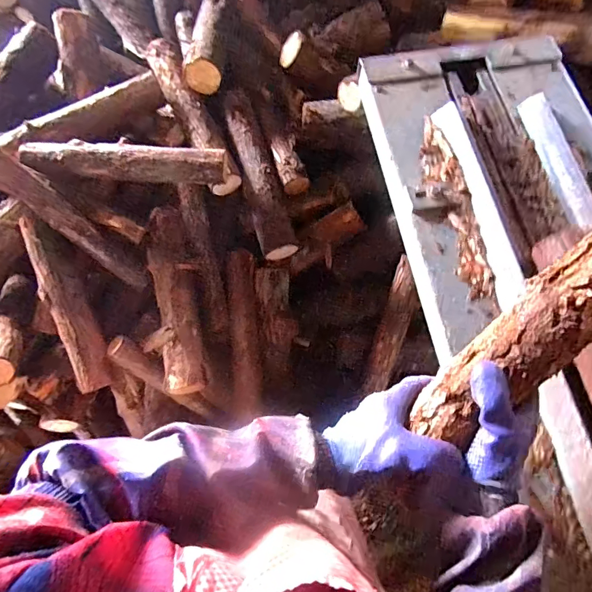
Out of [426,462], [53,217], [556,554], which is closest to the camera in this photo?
[426,462]

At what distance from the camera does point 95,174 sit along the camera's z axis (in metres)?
1.06

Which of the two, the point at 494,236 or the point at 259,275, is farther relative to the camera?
the point at 259,275

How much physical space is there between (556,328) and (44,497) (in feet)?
1.38

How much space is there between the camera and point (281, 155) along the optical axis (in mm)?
1183

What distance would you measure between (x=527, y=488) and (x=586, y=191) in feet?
1.44

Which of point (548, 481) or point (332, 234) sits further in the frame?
point (332, 234)

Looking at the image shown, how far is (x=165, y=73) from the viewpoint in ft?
4.13

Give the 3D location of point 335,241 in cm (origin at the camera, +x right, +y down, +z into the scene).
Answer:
(11.8, -16.5, 126.1)

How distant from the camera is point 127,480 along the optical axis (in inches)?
11.78

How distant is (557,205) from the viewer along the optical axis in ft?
2.04

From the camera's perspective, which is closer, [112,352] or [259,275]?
[112,352]

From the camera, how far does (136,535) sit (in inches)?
10.48

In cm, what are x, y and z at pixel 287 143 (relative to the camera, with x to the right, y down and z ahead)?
(-2.4, -43.4, 119.0)

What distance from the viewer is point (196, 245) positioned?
1.14 meters

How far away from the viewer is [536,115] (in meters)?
0.68

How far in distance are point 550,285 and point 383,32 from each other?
1457 millimetres

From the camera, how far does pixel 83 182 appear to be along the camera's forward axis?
105.3cm

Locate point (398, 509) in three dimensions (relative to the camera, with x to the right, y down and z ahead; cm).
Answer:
(15.4, 32.1, 62.8)

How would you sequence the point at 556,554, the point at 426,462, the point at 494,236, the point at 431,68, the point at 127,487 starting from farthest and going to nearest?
1. the point at 431,68
2. the point at 494,236
3. the point at 556,554
4. the point at 426,462
5. the point at 127,487

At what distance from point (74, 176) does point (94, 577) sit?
1.05 metres

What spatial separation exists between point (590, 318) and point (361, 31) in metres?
1.51

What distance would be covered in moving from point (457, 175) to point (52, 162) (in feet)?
3.11
